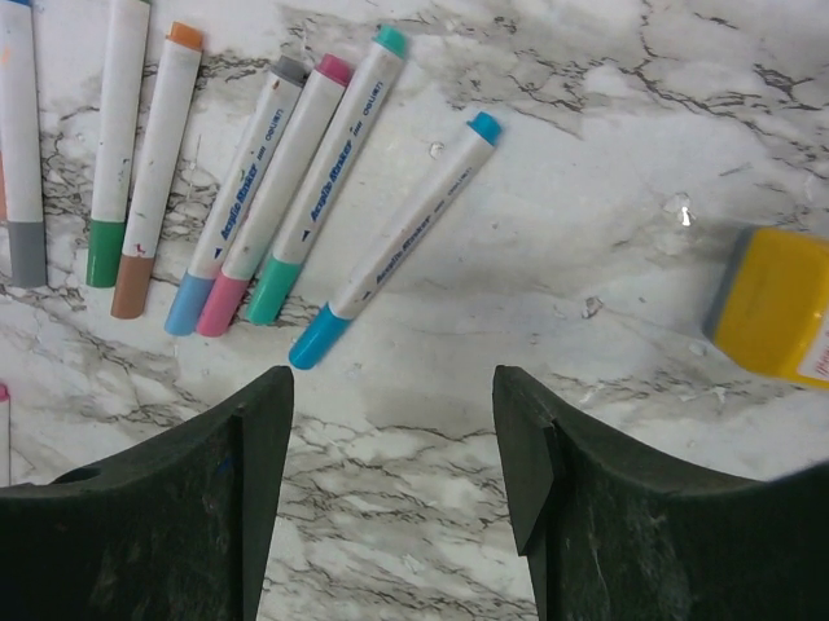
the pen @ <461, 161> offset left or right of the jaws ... 24 mm right
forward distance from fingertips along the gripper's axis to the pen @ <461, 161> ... 75 mm
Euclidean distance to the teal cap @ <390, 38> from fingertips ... 114 mm
